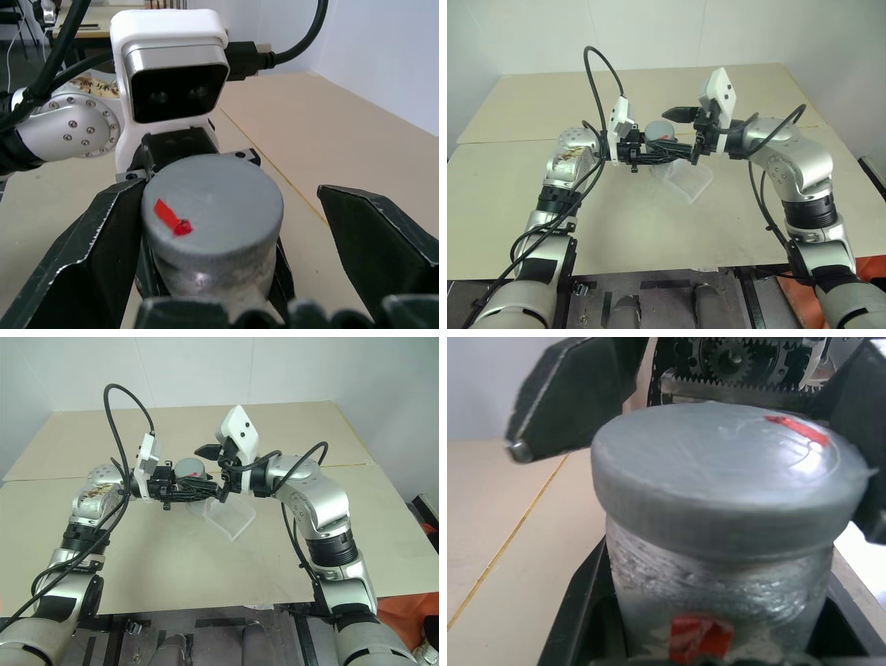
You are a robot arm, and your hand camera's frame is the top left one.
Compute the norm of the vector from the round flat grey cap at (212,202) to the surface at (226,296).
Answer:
1.1in.
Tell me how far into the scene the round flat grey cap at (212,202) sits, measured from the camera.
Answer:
3.4in.
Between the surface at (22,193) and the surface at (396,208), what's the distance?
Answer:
17.0in.
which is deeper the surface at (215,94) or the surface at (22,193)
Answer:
The surface at (22,193).
